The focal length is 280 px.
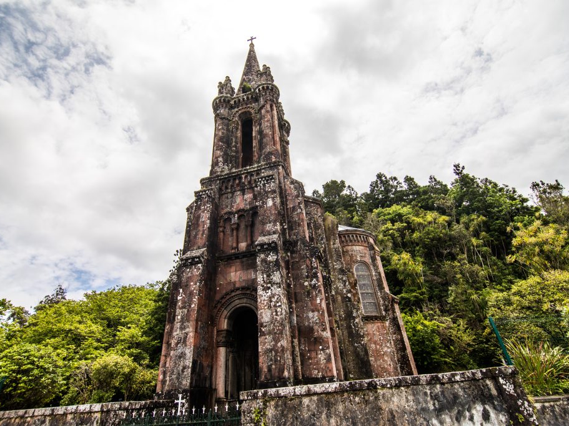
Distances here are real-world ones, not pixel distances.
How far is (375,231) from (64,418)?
38005 mm

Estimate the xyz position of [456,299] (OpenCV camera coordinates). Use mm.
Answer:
(15980, 7989, 26147)

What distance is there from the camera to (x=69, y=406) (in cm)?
584

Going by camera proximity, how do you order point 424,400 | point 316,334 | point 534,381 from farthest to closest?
point 316,334 > point 534,381 > point 424,400

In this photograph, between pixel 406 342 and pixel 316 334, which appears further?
pixel 406 342

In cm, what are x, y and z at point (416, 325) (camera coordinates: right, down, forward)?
(991, 846, 2122)

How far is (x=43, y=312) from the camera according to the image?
988 inches

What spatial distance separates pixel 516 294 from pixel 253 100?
68.6 ft

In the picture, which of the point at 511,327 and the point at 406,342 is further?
the point at 406,342

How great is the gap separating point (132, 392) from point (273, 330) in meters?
13.7

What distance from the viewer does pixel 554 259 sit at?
74.1 ft

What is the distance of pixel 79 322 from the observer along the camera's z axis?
2349 cm

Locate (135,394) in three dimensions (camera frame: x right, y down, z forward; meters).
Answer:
(-9.17, 11.21, 17.36)

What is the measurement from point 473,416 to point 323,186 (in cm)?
5176

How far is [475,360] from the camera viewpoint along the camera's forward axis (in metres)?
20.7

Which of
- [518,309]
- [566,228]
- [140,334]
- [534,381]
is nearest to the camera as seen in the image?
[534,381]

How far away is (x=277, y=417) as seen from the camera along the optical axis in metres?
4.30

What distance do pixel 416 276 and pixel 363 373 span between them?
19934 millimetres

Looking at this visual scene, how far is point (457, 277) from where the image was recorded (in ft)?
93.1

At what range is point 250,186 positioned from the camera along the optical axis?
45.5 feet

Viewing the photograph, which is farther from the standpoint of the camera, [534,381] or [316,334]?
[316,334]

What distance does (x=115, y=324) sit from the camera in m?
26.2

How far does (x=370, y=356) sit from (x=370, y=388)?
41.1 feet
